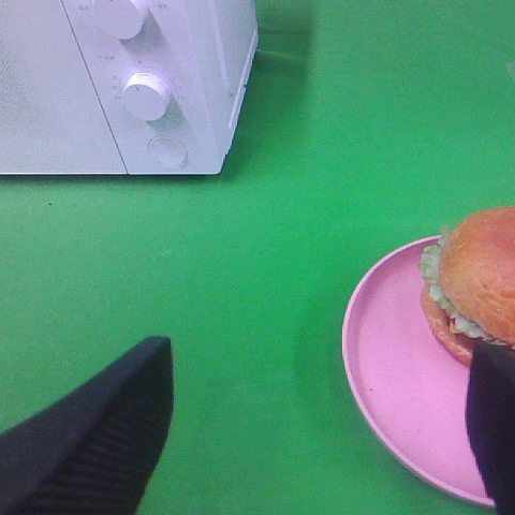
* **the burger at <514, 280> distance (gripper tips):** 9 inches
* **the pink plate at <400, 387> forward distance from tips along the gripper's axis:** 9 inches
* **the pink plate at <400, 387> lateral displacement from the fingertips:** 2 inches to the right
